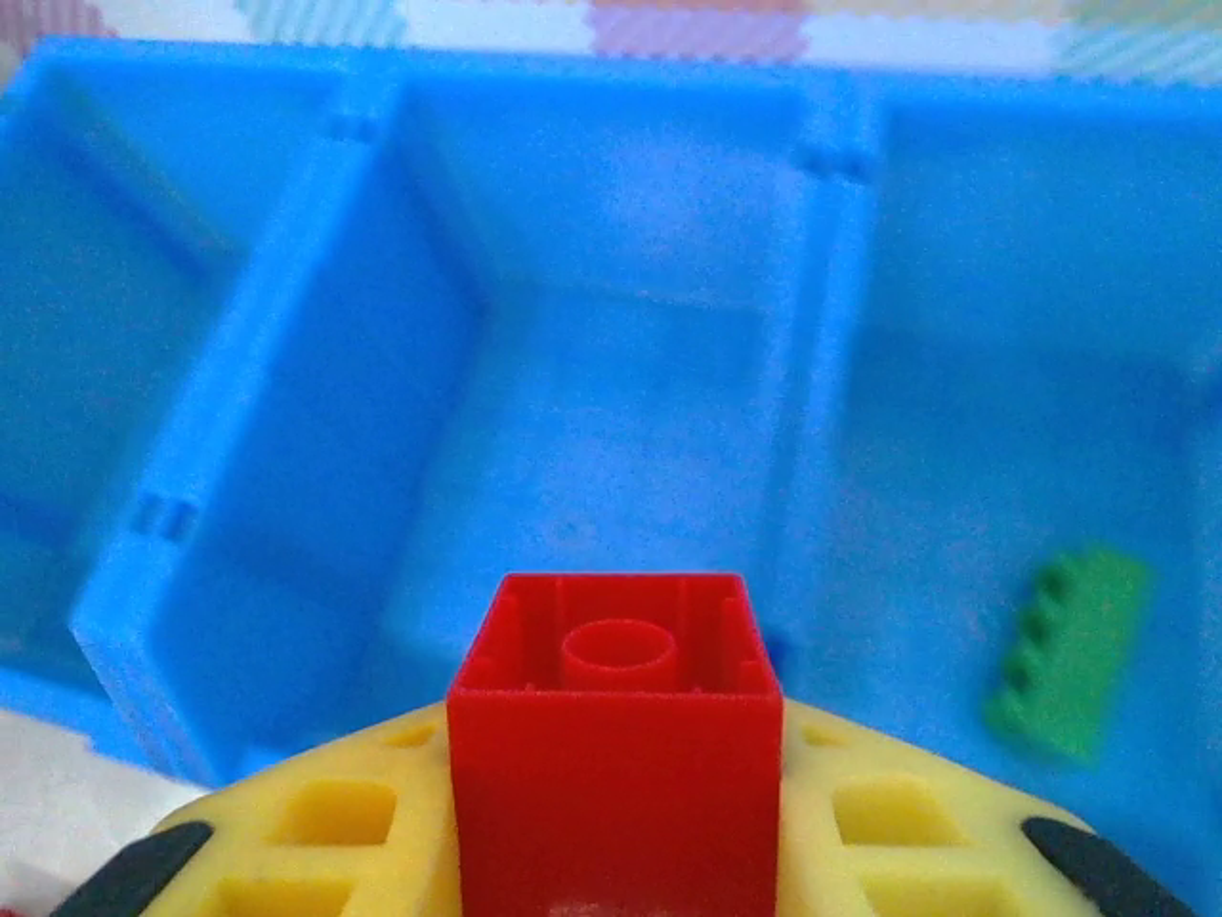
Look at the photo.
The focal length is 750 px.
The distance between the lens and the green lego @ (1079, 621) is 8.7 in.
